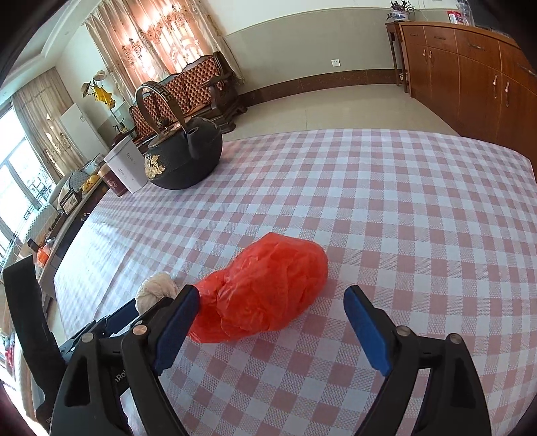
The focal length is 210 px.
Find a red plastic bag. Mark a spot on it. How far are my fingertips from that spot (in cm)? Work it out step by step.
Where the fingertips would meet: pixel (272, 287), depth ≈ 12.9 cm
Red plastic bag: pixel (278, 274), depth ≈ 10.7 cm
Forward = object depth - fingertip depth = 10.7 - 12.9 = -2.2 cm
Right of the fingertips ≈ 0.3 cm
Down from the fingertips ≈ -1.3 cm
Distance = √(forward² + right² + down²) = √((-2.2)² + 0.3² + (-1.3)²) = 2.6 cm
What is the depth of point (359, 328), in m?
0.087
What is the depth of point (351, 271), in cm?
14.4
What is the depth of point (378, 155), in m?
0.215
